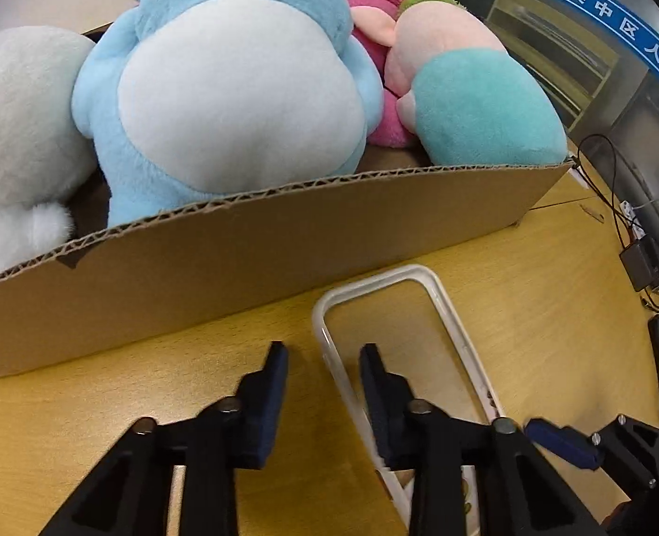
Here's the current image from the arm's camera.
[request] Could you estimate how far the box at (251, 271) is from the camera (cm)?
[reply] 9.6
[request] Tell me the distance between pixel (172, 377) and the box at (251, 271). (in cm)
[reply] 6.7
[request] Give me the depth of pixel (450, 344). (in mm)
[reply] 145
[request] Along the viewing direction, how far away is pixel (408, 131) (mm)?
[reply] 192
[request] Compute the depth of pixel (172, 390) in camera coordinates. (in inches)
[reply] 4.2
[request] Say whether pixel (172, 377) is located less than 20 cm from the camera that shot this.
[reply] Yep
